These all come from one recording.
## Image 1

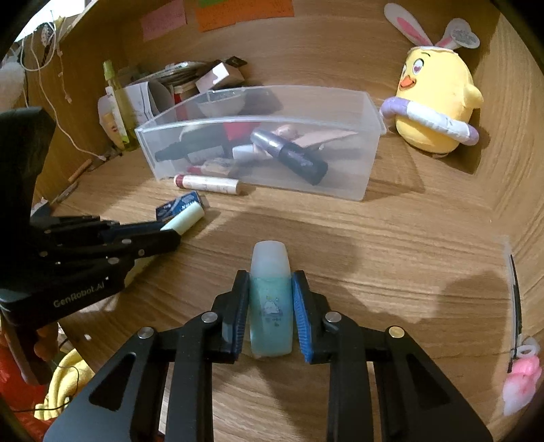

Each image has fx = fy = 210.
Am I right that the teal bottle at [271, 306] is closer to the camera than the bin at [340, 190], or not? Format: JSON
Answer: {"result": true}
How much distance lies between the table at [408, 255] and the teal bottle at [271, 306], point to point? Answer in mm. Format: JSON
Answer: {"result_mm": 115}
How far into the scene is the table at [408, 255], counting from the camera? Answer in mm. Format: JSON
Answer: {"result_mm": 137}
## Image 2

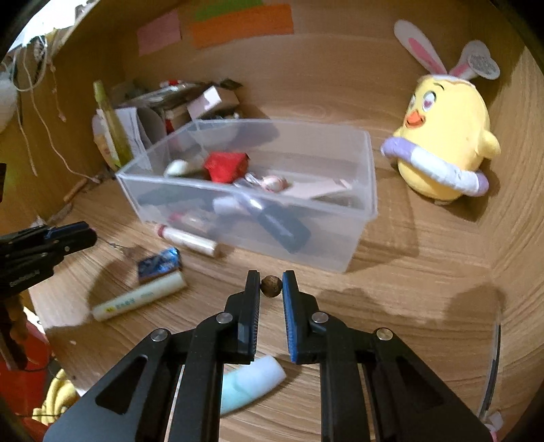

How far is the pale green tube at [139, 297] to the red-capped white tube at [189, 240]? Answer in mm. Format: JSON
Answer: {"result_mm": 76}
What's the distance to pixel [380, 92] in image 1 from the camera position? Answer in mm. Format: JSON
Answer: {"result_mm": 300}
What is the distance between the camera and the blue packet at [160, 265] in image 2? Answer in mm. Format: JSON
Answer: {"result_mm": 186}
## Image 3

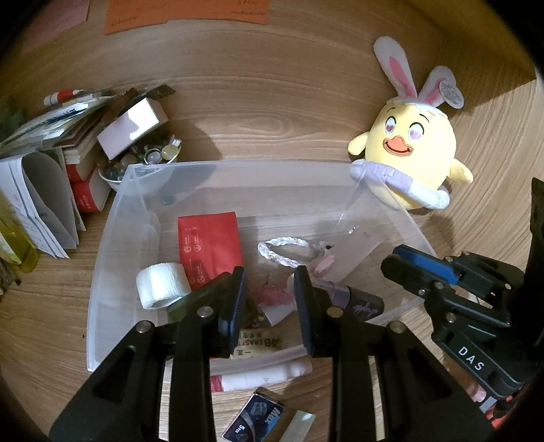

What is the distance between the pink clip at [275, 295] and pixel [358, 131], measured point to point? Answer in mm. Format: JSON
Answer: {"result_mm": 321}
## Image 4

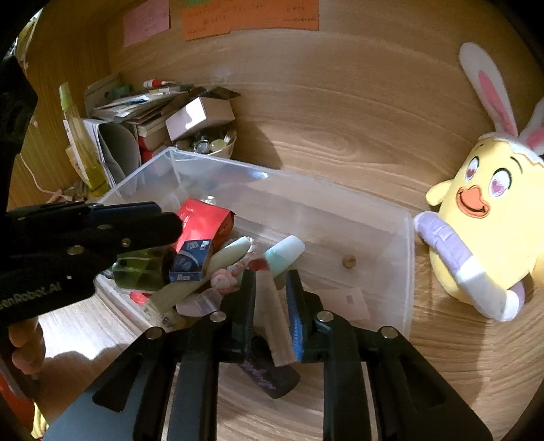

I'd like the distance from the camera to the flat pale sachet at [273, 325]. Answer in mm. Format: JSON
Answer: {"result_mm": 115}
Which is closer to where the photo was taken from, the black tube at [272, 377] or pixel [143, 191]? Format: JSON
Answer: {"result": "black tube at [272, 377]"}
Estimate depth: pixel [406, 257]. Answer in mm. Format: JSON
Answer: {"result_mm": 117}
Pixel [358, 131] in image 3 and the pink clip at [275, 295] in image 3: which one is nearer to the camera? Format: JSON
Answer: {"result": "pink clip at [275, 295] in image 3"}
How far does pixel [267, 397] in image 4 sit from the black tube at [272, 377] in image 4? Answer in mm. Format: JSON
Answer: {"result_mm": 35}
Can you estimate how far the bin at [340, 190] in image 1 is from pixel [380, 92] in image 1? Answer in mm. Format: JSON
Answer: {"result_mm": 293}
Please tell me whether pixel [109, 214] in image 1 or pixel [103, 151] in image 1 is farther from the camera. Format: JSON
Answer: {"result": "pixel [103, 151] in image 1"}
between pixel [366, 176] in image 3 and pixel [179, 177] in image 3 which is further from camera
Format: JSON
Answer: {"result": "pixel [366, 176] in image 3"}
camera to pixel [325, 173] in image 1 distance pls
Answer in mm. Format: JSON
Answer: {"result_mm": 174}
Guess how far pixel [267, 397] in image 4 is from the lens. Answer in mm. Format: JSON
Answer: {"result_mm": 117}
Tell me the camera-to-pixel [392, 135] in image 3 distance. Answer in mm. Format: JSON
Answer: {"result_mm": 246}
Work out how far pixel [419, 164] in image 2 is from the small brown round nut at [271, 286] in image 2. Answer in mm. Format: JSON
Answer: {"result_mm": 196}
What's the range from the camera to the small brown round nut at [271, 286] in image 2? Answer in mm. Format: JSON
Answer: {"result_mm": 118}
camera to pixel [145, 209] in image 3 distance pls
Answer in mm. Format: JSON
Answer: {"result_mm": 178}
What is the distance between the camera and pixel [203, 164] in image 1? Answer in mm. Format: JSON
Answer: {"result_mm": 212}
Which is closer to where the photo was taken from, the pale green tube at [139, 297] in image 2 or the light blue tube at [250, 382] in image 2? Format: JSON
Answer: {"result": "light blue tube"}
